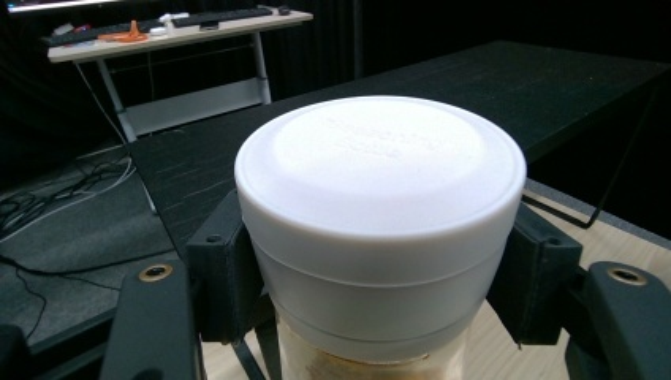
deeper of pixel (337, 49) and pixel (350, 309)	pixel (337, 49)
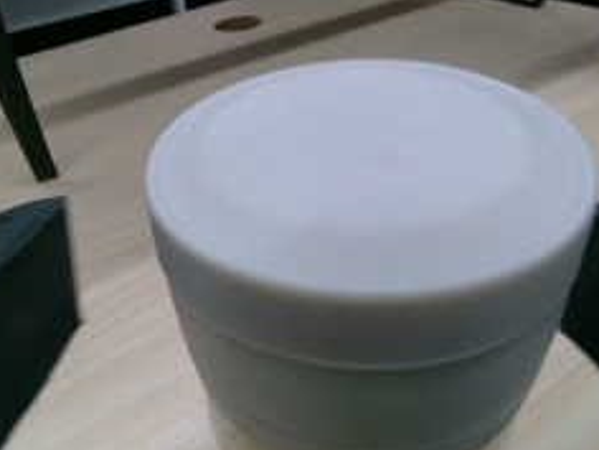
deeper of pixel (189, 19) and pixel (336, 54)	pixel (189, 19)
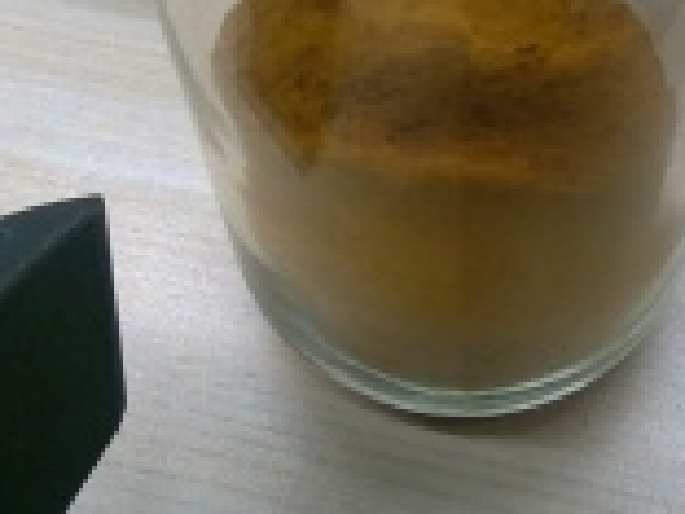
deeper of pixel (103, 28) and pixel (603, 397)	pixel (103, 28)
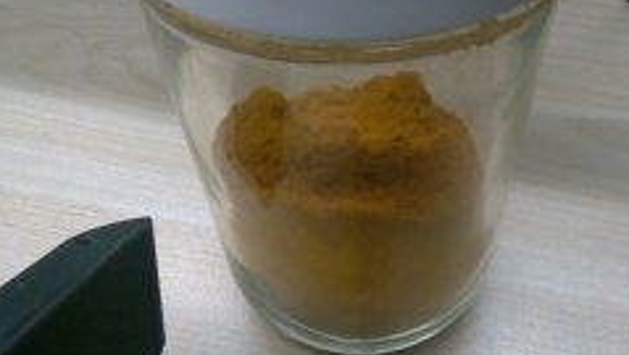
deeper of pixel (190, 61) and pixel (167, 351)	pixel (167, 351)
